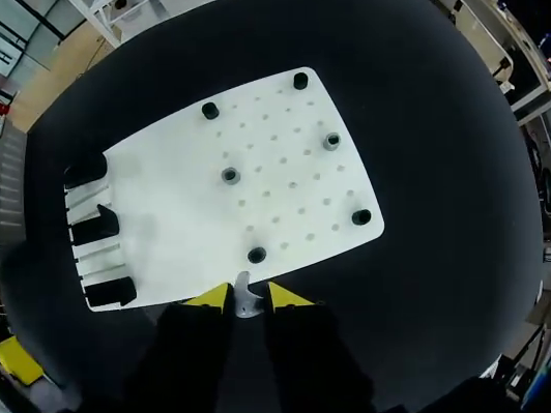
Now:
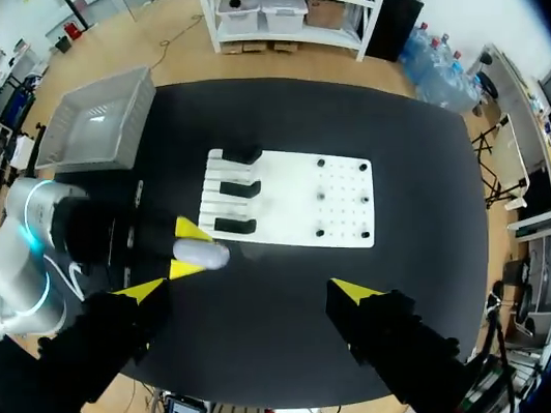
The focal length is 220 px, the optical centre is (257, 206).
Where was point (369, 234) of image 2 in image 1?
[368, 212]
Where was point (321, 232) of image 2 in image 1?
[259, 251]
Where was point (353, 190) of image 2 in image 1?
[299, 133]
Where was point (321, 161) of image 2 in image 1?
[210, 108]
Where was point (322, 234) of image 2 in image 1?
[263, 255]
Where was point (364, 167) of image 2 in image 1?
[302, 79]
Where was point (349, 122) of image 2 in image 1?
[251, 30]
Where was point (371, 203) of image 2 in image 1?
[348, 142]
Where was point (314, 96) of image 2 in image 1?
[185, 27]
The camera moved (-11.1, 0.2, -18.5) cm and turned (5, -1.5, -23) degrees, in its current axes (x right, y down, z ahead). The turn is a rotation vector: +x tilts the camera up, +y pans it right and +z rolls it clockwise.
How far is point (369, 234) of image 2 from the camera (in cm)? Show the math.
In image 1: (368, 212)
Lens distortion: too large to triangulate
Depth by eye ≈ 32.2 cm
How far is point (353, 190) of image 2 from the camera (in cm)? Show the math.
In image 1: (299, 133)
Lens distortion: too large to triangulate
Depth by eye ≈ 34.9 cm
